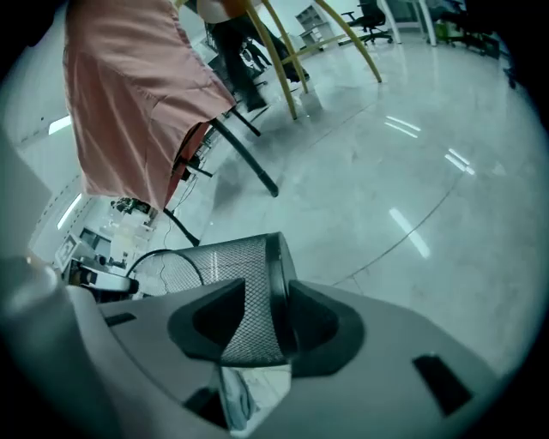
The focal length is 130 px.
> What depth does the camera see the spot at 170,213 at?
A. 28.8 cm
B. 95.6 cm
C. 15.8 cm
D. 52.5 cm
D.
> How far into the scene is the spot at 307,231, counting from the camera?
A. 29.8 cm
B. 18.1 cm
C. 10.9 cm
D. 49.2 cm
A.
> Is distance camera to the spot at 370,261 smaller than 15 cm?
A. No
B. Yes
A.
> The spot at 171,189 or the spot at 224,143: which one is nearer the camera?
A. the spot at 224,143
B. the spot at 171,189
B.
> Which is farther away in this picture, the spot at 387,237 or the spot at 179,153?
A. the spot at 387,237
B. the spot at 179,153
B.
